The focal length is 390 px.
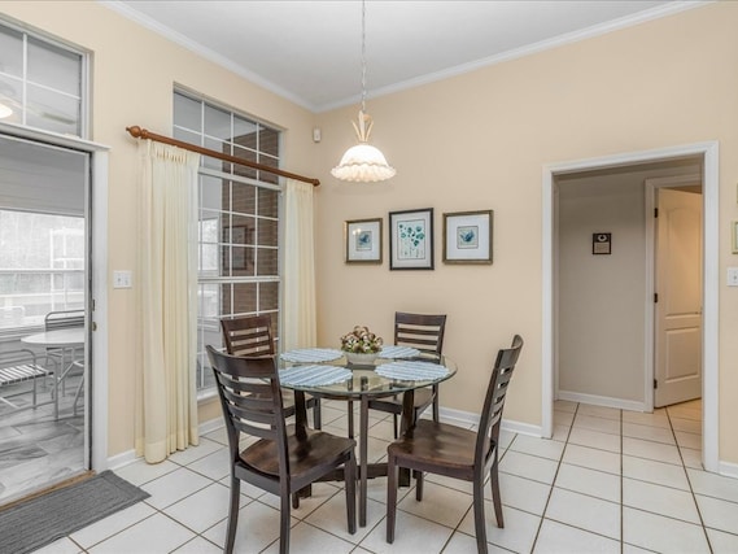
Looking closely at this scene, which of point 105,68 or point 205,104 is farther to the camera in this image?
point 205,104

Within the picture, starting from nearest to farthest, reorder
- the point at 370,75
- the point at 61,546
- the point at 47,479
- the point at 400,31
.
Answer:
the point at 61,546, the point at 47,479, the point at 400,31, the point at 370,75

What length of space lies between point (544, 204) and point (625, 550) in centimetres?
224

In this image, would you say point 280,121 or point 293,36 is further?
point 280,121

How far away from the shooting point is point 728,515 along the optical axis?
207 centimetres

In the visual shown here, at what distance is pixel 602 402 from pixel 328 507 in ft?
10.0

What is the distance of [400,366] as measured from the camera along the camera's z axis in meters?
2.36

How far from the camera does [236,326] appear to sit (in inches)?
112

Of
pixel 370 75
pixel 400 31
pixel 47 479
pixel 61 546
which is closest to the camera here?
pixel 61 546

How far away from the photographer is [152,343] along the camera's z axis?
106 inches

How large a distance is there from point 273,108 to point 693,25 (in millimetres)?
3318

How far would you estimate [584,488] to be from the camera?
2355mm

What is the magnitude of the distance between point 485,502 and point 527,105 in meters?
2.88

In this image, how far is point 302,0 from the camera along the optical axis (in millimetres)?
2595

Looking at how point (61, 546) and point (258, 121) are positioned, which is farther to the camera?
point (258, 121)

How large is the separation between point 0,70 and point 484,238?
3349mm

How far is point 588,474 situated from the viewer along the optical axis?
253cm

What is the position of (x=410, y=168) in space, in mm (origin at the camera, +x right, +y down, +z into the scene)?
(391, -1028, 3722)

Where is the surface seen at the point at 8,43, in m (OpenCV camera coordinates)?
(-2.06, -1.34, 2.28)

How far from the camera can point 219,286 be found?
3494mm

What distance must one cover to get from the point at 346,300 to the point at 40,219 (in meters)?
3.33

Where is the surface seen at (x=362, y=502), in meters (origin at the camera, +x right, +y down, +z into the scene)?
(-0.03, 1.17, 2.05)

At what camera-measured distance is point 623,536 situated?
1.92m
